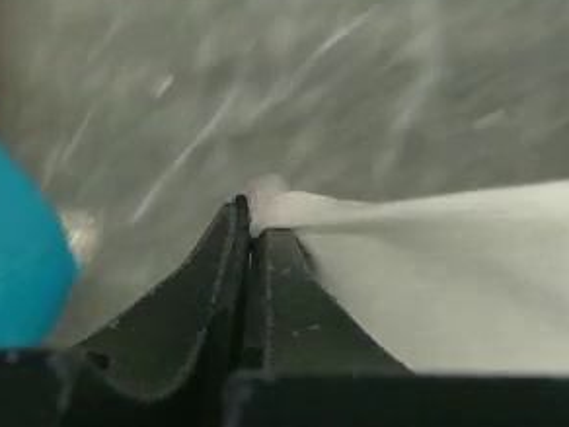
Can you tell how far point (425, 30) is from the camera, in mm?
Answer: 415mm.
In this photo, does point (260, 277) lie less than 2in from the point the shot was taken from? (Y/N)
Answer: N.
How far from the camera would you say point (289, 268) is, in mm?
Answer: 110mm.
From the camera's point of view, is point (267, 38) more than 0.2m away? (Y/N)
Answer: Y.
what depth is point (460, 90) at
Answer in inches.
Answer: 16.4in.
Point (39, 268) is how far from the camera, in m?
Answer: 0.262m.
